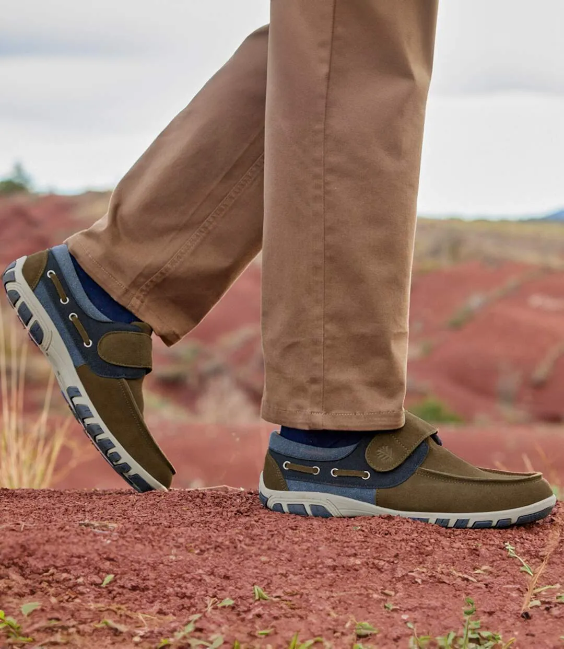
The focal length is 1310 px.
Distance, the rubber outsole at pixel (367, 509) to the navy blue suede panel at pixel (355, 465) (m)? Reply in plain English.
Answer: Somewhere around 0.05 m.
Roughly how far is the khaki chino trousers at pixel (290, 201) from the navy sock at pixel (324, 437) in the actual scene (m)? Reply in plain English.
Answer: Somewhere around 0.25 m.
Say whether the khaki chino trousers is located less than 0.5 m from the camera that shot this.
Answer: No.
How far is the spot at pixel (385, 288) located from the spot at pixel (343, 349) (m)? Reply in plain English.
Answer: 0.07 m
